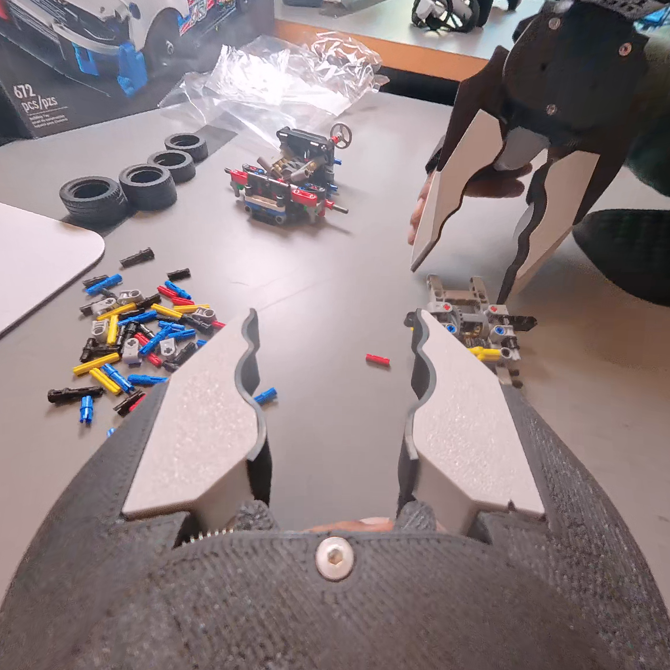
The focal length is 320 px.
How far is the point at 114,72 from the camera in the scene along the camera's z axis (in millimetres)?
379

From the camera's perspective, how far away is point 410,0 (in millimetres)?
844

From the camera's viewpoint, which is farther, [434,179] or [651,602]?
[434,179]

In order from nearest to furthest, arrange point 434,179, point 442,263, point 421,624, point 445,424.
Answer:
point 421,624 → point 445,424 → point 434,179 → point 442,263

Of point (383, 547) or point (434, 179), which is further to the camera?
point (434, 179)

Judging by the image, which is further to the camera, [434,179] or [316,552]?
[434,179]

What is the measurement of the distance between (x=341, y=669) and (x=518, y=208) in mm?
411

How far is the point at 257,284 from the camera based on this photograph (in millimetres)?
247

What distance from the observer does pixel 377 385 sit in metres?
0.200

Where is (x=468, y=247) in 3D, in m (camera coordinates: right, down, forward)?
(0.126, -0.082, 0.299)

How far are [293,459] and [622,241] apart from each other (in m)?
0.345

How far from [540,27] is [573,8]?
0.017 m

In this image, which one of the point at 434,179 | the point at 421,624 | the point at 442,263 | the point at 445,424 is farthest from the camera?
the point at 442,263

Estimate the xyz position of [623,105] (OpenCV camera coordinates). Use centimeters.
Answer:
(16.3, -13.0, 18.0)

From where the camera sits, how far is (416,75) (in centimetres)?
54.4

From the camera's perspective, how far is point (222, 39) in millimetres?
453

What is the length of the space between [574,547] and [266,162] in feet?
1.063

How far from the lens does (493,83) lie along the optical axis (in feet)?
0.633

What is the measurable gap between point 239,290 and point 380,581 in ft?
0.725

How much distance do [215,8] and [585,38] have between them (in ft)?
1.540

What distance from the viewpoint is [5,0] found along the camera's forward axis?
294 mm

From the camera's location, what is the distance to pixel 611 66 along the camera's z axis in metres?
0.178

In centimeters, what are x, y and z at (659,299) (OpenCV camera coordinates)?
(27.4, -3.0, 26.7)
